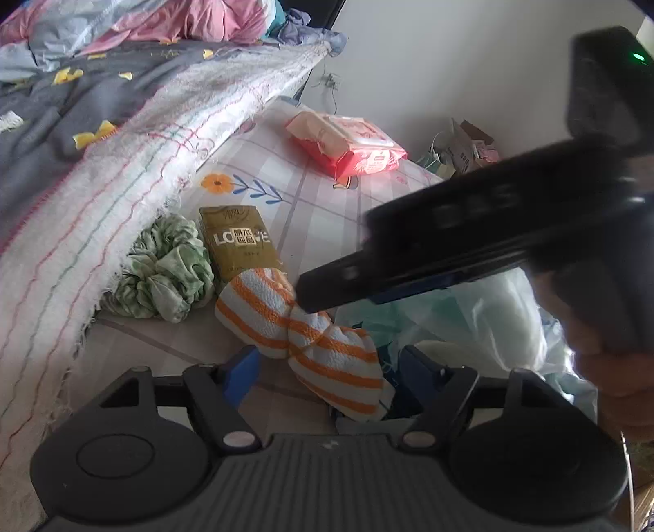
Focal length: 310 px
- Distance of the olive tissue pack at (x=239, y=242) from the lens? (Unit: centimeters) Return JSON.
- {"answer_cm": 21.8}
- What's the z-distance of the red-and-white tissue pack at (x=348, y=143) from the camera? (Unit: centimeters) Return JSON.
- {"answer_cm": 37.5}
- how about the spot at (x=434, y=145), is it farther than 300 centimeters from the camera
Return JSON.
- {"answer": false}
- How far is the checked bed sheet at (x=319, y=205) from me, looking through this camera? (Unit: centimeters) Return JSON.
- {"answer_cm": 34.9}
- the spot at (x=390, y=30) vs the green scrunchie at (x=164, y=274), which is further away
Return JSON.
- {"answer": "spot at (x=390, y=30)"}
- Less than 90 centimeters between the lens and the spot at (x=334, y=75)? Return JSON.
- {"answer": false}
